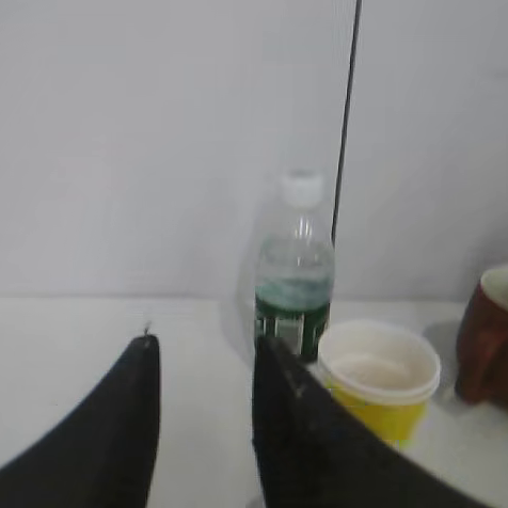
Prompt: sideways offset the red mug at (496, 337) vs gripper
Answer in cm. Positive means right.
Response: 20.5

Prompt: How far from the camera would you say the yellow cup at (380, 369) is? Answer in cm.
Response: 35.4

Prompt: How far left or right should I steer the arm to line up with the yellow cup at (380, 369)? Answer in cm. Use signs: + is right.
Response: 12.1

Prompt: Project the fingertip-to-red mug at (496, 337) vector onto the approach axis: how long is it? Answer in cm.
Response: 21.9

